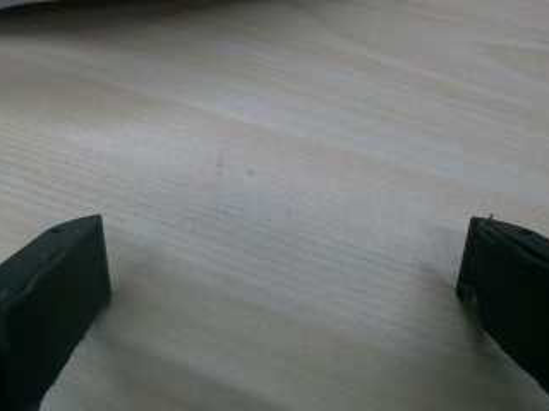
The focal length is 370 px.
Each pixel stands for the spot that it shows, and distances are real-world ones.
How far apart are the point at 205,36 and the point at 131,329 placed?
4.34 inches

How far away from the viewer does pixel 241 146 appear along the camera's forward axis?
120 mm

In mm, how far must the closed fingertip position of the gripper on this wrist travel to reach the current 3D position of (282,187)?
12

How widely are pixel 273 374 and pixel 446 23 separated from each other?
5.82 inches

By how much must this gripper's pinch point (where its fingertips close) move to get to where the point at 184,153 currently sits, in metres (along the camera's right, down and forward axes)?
(-0.030, -0.023, 0.005)

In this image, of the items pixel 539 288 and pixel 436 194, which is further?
pixel 436 194

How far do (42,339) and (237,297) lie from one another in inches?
1.90

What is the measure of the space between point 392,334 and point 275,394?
3.3 cm

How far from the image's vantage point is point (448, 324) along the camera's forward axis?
0.10 metres

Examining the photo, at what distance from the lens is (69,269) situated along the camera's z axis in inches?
2.60

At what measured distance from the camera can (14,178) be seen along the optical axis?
11.0 centimetres

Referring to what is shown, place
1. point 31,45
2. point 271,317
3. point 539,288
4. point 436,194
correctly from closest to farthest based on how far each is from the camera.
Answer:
point 539,288
point 271,317
point 436,194
point 31,45

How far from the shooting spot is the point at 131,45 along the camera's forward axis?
139mm

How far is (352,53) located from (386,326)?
9.9cm

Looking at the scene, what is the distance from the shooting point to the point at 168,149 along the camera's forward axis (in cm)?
11.8

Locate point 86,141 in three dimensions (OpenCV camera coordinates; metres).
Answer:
(-0.061, -0.021, 0.117)

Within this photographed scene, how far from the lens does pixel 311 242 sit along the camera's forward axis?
10.6 centimetres

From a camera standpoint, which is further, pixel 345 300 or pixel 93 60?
pixel 93 60

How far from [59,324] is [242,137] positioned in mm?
78

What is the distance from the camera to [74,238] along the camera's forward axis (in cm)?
6.9

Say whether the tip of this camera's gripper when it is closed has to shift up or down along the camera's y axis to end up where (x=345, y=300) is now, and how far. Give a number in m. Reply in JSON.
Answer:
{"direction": "down", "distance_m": 0.019}

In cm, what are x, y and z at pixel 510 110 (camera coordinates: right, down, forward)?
(8.1, -3.3, 13.3)

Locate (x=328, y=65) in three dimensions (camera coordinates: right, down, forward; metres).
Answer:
(0.020, -0.052, 0.139)

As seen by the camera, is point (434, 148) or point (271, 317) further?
point (434, 148)

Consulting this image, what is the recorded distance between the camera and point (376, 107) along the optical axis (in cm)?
13.1

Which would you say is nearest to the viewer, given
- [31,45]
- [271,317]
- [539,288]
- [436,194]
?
[539,288]

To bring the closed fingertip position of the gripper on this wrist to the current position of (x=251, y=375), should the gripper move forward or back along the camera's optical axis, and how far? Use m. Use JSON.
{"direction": "back", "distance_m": 0.023}
